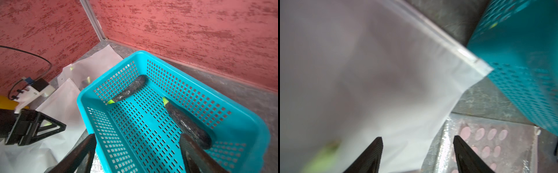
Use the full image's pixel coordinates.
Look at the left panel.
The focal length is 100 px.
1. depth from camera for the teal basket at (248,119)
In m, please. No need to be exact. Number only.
0.18
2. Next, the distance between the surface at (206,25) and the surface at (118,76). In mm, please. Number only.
309
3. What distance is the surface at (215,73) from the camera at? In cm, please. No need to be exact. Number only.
37
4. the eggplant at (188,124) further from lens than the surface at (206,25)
No.
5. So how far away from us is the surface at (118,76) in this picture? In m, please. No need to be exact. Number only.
0.34
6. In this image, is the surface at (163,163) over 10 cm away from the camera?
Yes.
